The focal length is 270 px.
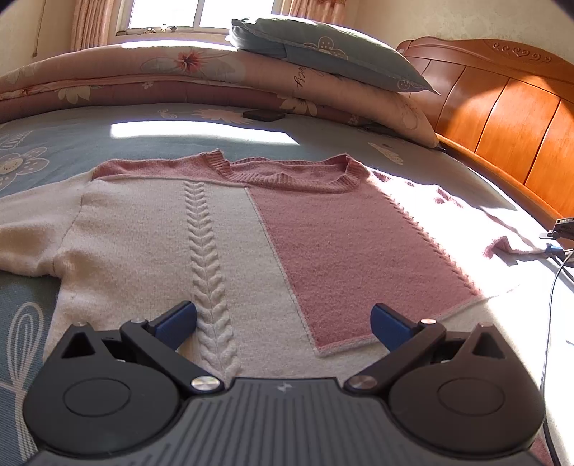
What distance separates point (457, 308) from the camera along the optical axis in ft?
0.601

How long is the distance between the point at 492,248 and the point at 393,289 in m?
0.216

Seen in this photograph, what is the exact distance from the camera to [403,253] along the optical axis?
0.233 meters

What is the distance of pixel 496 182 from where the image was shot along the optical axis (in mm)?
702

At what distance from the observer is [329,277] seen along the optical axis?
7.47 inches

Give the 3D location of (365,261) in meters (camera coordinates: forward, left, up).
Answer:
(0.213, -0.067, -0.016)

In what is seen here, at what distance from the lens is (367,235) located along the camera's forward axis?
0.805 feet

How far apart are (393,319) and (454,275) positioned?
0.153 m

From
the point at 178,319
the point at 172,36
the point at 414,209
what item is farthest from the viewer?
the point at 172,36

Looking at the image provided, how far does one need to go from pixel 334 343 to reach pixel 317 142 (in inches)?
17.44

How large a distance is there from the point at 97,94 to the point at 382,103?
36.01 inches

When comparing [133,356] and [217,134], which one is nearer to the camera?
[133,356]

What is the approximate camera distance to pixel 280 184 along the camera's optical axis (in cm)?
29.0

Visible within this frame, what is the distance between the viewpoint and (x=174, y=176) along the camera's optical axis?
262mm

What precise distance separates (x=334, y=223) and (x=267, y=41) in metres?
0.650

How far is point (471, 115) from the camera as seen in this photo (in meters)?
0.795

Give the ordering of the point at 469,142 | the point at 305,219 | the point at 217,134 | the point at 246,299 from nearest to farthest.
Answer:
the point at 246,299 < the point at 305,219 < the point at 217,134 < the point at 469,142

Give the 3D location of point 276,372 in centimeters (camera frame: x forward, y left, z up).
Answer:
(12.3, 0.4, -6.5)

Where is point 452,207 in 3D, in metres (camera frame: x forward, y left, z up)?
(0.360, -0.266, 0.054)

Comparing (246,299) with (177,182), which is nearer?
(246,299)

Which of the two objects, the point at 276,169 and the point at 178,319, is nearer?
the point at 178,319

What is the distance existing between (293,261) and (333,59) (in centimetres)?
73.8

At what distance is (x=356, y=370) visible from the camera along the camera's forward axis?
131mm
